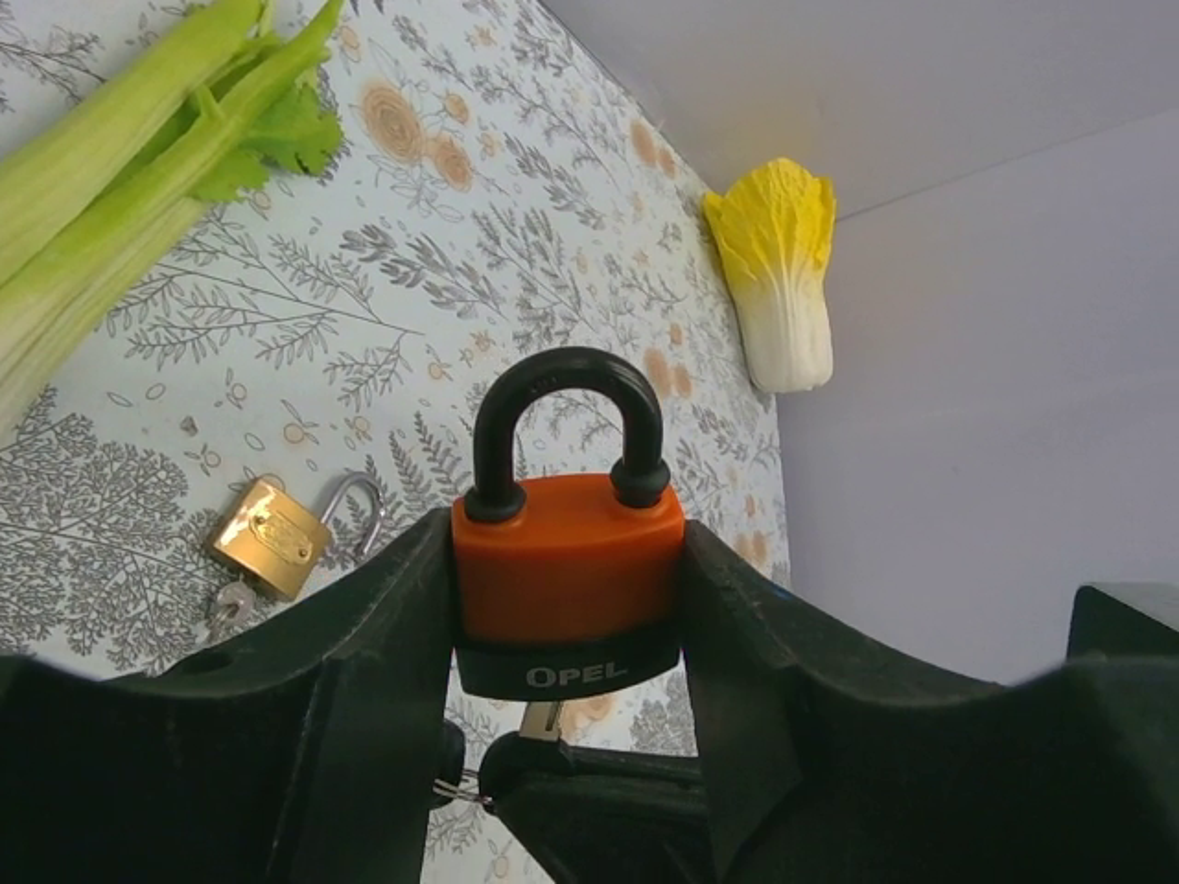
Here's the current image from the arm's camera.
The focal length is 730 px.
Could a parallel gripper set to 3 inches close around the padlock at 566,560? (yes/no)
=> Yes
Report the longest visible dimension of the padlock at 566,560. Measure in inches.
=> Approximately 2.4 inches
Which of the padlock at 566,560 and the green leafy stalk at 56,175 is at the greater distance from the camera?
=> The green leafy stalk
